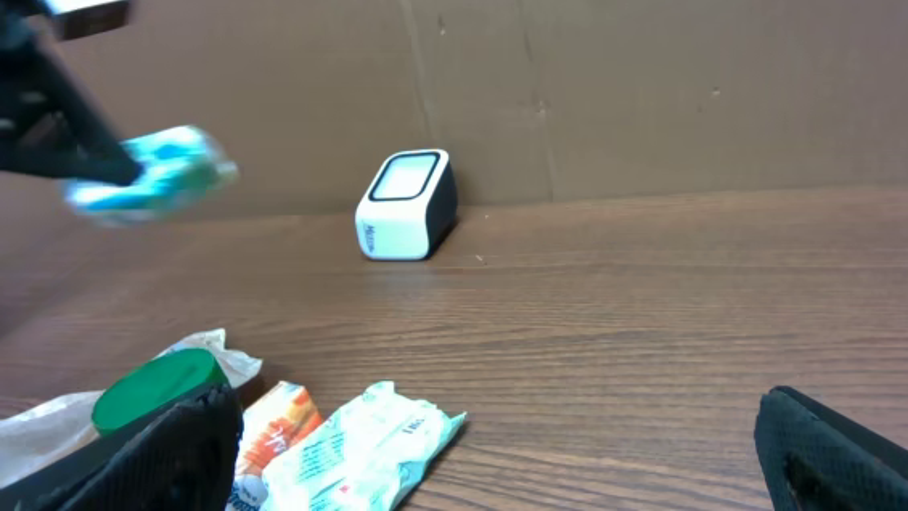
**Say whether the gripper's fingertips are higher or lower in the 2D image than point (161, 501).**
higher

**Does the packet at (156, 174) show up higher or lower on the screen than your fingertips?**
higher

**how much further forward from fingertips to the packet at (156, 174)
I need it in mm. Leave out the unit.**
217

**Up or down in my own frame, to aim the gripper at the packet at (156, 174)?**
down

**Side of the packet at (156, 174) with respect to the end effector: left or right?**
left

